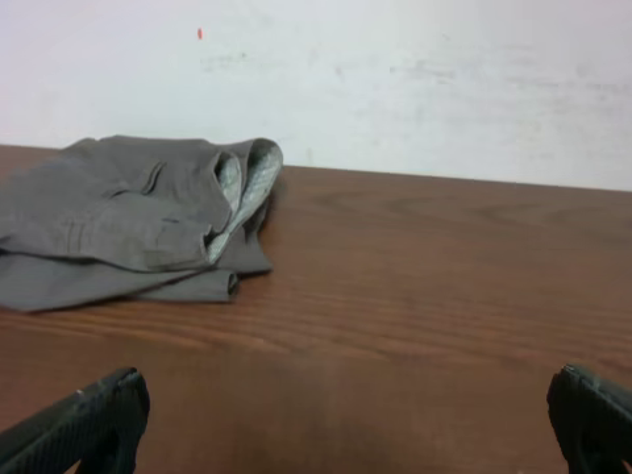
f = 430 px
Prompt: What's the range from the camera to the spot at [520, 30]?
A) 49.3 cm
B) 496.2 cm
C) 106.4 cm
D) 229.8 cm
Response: A) 49.3 cm

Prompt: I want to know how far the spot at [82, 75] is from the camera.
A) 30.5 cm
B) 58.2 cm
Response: B) 58.2 cm

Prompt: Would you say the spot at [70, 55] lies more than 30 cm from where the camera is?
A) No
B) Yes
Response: B) Yes

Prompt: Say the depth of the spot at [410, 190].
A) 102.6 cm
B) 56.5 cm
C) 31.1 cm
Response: B) 56.5 cm

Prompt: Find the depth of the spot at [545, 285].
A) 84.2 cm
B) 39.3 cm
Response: B) 39.3 cm

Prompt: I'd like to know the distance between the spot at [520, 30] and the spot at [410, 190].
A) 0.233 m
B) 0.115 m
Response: A) 0.233 m

